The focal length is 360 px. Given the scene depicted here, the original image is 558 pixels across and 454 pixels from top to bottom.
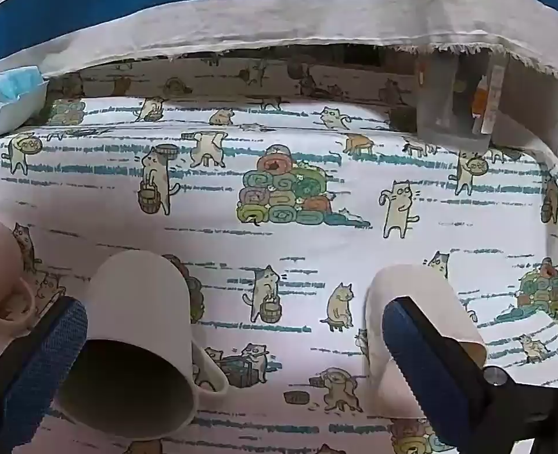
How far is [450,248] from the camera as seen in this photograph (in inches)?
11.94

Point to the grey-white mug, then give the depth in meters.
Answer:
(143, 344), 0.155 meters

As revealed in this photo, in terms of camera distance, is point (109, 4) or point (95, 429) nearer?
point (95, 429)

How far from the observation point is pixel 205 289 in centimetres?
30.1

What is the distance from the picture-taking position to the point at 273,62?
1.254 ft

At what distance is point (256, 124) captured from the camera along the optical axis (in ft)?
1.014

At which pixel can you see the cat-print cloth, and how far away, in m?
(294,222), 0.283 m

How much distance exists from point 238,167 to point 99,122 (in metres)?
0.167

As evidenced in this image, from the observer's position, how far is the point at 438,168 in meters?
0.277

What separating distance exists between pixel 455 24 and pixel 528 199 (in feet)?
0.664

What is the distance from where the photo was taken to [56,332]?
0.080 metres

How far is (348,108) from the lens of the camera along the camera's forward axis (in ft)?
1.158

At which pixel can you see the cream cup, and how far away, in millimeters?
(415, 285), 243 millimeters

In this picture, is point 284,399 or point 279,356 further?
point 279,356

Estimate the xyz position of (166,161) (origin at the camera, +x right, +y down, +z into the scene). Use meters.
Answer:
(-0.085, -0.049, 0.255)

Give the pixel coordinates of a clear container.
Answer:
[457, 106]

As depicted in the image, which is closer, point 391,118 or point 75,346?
point 75,346

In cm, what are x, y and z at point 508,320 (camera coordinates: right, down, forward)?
(23.3, 9.8, 29.6)

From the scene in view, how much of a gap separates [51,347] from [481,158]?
329 millimetres

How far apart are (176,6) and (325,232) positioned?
0.225 m

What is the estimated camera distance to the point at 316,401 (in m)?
0.215
